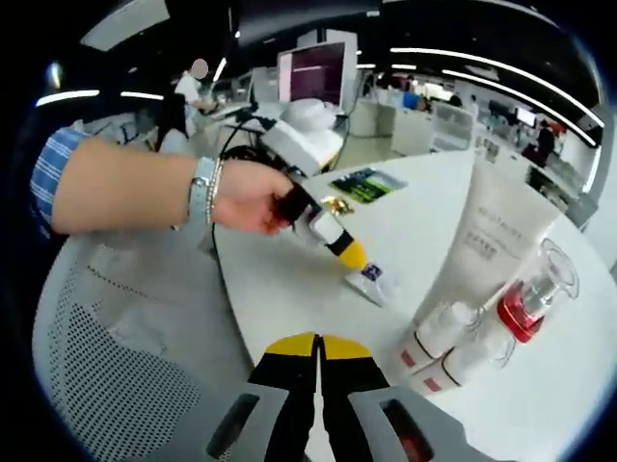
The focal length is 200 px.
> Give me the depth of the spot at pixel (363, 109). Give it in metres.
The spot at pixel (363, 109) sits about 2.891 metres away.
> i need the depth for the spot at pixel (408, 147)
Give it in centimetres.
About 249.0 centimetres from the camera.
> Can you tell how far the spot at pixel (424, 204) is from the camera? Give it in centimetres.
Around 38.7 centimetres.
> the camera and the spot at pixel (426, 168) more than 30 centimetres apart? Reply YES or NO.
YES
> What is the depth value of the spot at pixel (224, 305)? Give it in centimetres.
The camera is 23.7 centimetres from the spot at pixel (224, 305).
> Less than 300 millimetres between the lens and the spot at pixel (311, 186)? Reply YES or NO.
NO
